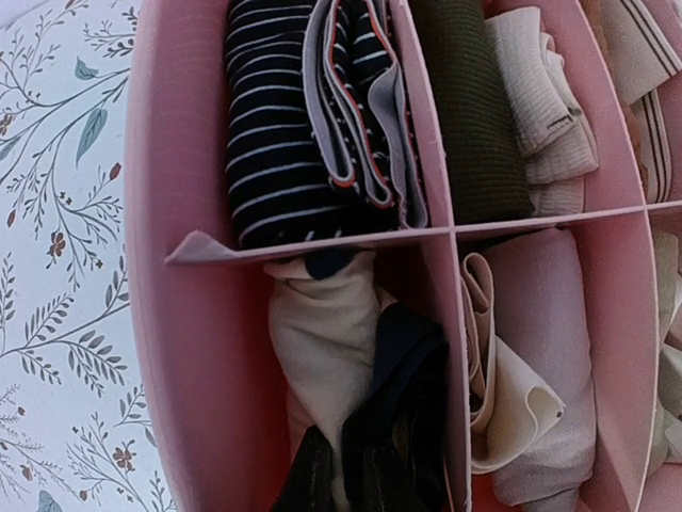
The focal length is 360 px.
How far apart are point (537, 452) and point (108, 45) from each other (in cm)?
27.3

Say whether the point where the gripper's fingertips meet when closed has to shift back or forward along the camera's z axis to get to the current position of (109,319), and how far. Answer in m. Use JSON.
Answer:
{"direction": "forward", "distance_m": 0.050}

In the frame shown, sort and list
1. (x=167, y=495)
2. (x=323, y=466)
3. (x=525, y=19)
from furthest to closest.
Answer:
1. (x=167, y=495)
2. (x=525, y=19)
3. (x=323, y=466)

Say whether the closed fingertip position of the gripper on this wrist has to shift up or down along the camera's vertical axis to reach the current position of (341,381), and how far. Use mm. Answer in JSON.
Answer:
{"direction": "up", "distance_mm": 23}

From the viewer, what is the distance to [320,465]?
6.6 cm

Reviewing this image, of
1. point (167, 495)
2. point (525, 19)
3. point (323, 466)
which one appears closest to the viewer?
point (323, 466)

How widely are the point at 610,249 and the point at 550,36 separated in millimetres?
68

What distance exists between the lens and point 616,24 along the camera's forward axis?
0.090m

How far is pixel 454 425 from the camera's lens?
0.250 ft

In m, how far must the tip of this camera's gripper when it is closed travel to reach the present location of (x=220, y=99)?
0.104

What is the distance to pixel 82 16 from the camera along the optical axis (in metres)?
0.155

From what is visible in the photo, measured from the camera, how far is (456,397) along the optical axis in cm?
7.6

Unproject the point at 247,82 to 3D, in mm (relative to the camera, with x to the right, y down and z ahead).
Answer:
(-27, -48, 93)

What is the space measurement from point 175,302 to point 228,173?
1.57 inches

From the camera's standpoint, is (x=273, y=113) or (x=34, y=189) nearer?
(x=273, y=113)

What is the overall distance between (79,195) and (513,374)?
195mm

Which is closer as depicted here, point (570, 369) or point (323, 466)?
point (323, 466)

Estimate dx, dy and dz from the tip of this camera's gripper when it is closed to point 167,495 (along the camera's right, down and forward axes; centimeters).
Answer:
(-8.8, 6.7, 4.4)

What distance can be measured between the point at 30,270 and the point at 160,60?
15.9cm

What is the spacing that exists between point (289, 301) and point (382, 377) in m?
0.027

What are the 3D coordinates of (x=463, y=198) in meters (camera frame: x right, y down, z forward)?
(0.031, -0.014, 0.090)

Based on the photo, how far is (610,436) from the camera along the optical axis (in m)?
0.086

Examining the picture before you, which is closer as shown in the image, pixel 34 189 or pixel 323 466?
pixel 323 466

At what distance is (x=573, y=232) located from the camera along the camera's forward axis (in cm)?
10.3

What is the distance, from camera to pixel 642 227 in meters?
0.076

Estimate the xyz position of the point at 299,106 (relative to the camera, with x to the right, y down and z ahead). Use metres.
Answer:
(-0.011, -0.038, 0.088)

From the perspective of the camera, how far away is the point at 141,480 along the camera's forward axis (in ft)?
0.453
